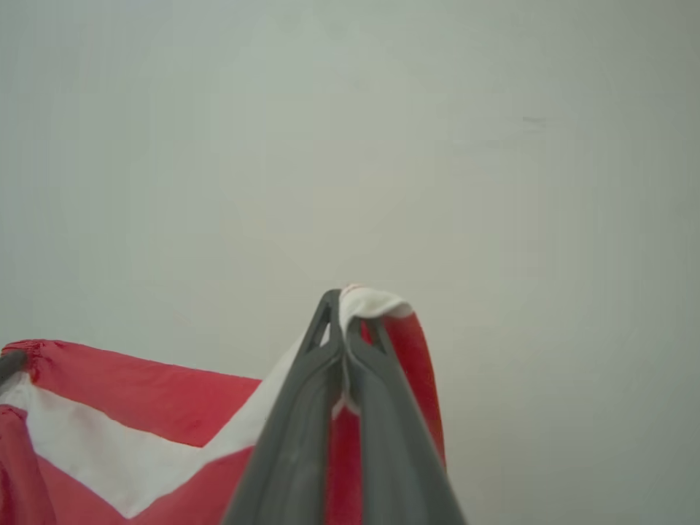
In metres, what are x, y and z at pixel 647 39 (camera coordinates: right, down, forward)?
(0.317, -0.238, 0.374)

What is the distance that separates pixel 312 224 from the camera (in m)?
0.466

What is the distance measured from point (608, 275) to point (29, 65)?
0.811 meters

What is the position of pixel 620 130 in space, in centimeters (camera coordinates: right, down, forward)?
(28.9, -14.2, 37.8)

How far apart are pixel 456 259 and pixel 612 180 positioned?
0.594 ft

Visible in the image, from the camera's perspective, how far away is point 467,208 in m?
0.417

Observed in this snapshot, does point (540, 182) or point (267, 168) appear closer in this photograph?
point (540, 182)

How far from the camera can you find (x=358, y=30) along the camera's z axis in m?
0.447

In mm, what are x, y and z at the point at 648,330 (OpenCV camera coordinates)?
(279, 63, 316)

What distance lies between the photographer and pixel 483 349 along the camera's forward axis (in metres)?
0.429

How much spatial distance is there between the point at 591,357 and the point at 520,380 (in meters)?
0.085

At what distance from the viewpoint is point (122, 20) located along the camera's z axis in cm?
50.8

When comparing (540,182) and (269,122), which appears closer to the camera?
(540,182)

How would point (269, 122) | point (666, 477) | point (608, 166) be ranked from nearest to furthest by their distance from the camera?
point (666, 477) < point (608, 166) < point (269, 122)

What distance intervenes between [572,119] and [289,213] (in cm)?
34.4

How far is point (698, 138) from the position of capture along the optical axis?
351mm

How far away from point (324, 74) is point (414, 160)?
0.156 metres

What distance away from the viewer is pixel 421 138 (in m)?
0.428

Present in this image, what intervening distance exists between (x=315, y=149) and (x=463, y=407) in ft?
1.233

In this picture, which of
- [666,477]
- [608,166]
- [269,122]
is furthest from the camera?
[269,122]

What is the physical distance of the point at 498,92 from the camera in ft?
1.348

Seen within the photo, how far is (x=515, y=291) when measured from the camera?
16.01 inches

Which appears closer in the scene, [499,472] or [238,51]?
[499,472]
